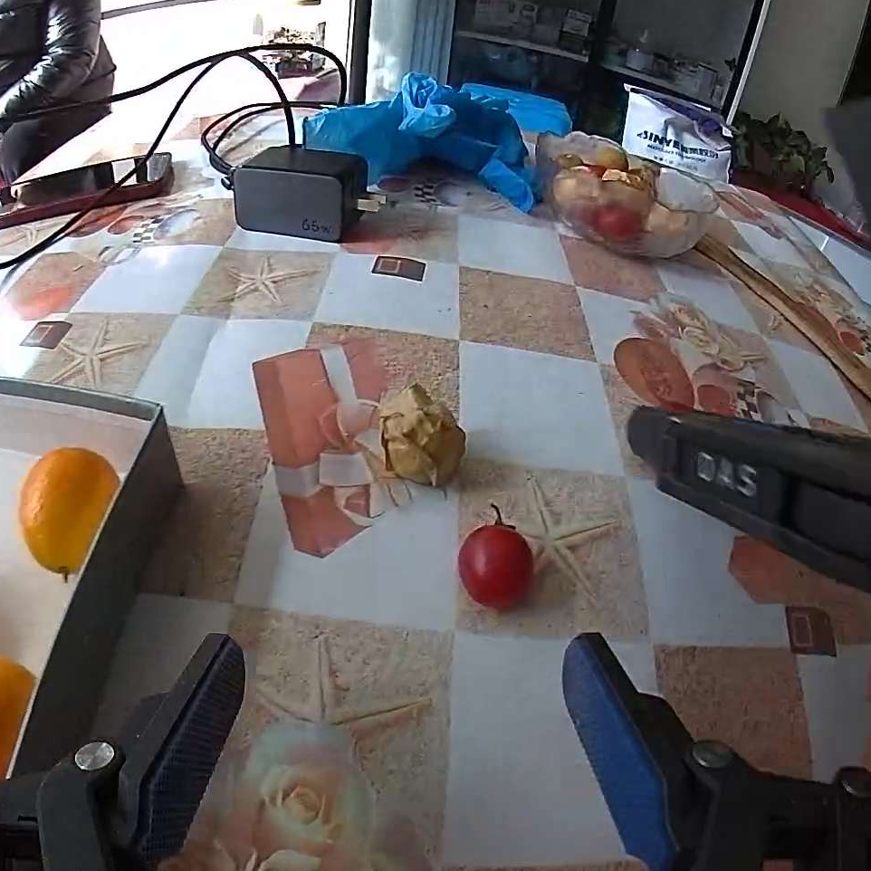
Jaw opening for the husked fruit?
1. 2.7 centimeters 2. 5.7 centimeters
1

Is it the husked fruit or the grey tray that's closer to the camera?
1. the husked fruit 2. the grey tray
2

